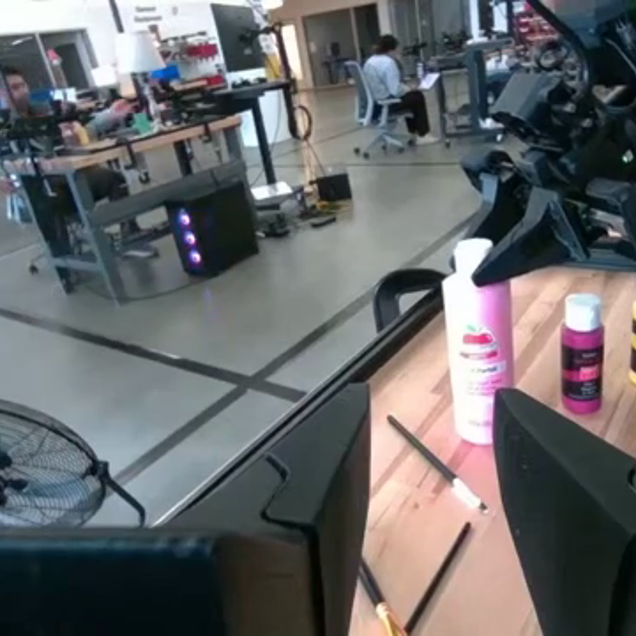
(1) Quick check: fingertips to the small magenta bottle, along the approach axis, how far?
Solution: 0.323 m
(2) Identify whether the small magenta bottle is left or right of the gripper in the image.
Solution: right
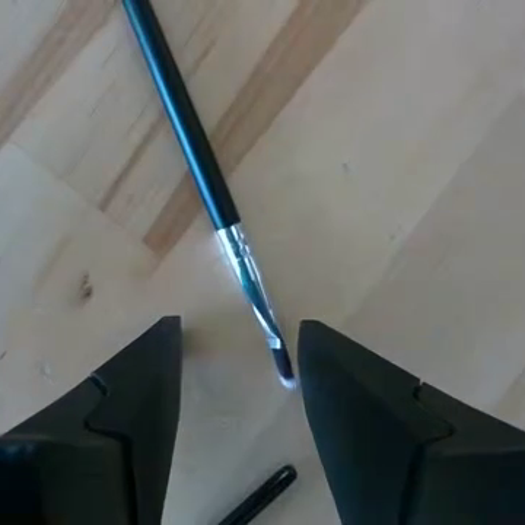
(3) Quick check: fingertips to the thin paintbrush @ x=203, y=175, along the approach axis, how far?
Solution: 0.007 m
